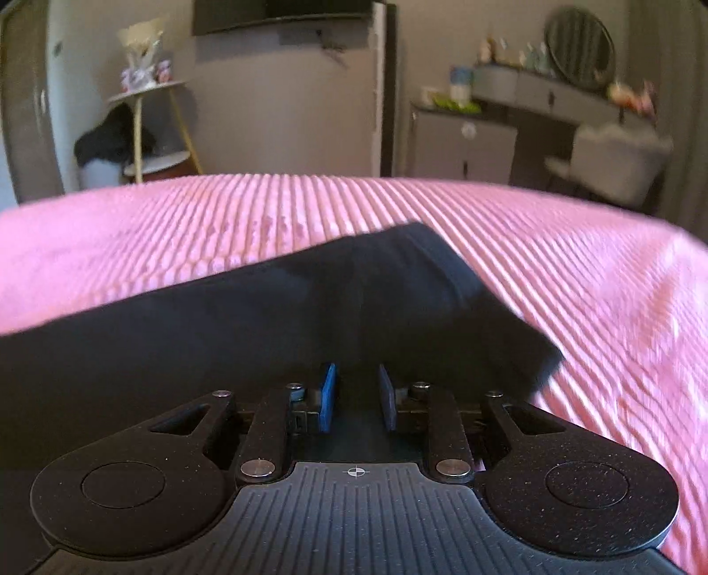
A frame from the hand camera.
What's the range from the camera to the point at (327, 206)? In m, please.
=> 0.30
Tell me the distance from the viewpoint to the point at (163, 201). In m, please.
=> 0.32
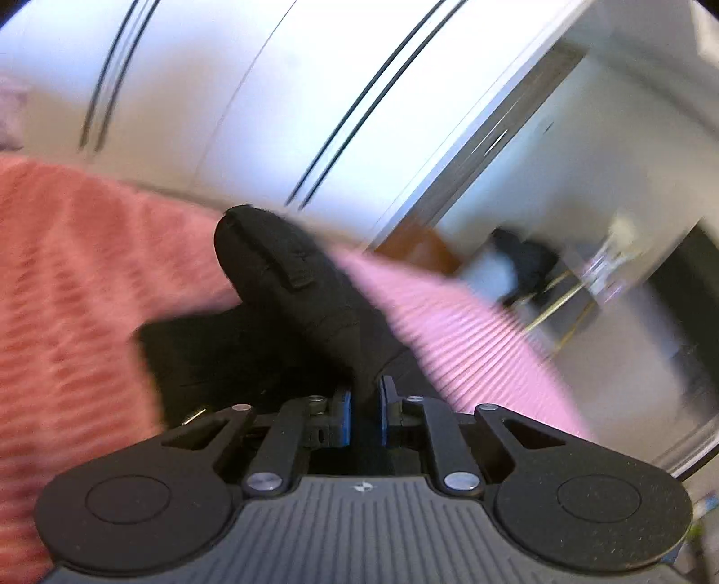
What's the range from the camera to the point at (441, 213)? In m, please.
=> 2.65
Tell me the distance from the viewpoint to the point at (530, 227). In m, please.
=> 2.09
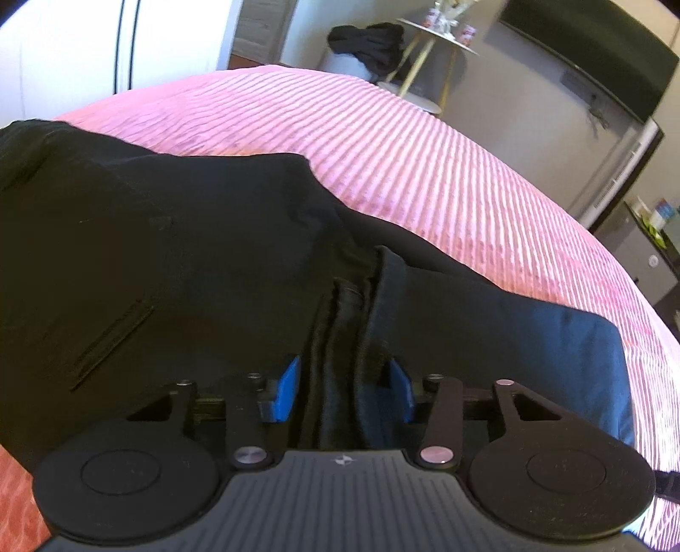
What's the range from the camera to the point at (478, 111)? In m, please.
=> 1.56
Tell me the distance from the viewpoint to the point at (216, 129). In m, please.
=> 0.30
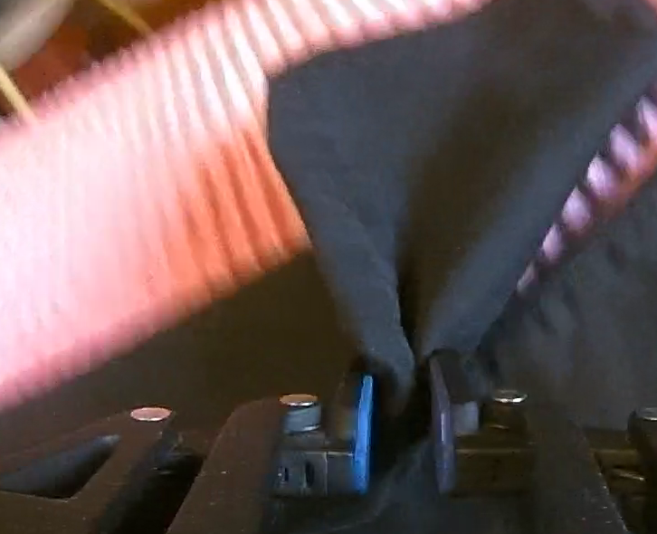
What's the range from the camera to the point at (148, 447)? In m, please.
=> 0.08
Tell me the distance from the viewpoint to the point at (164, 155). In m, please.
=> 0.33
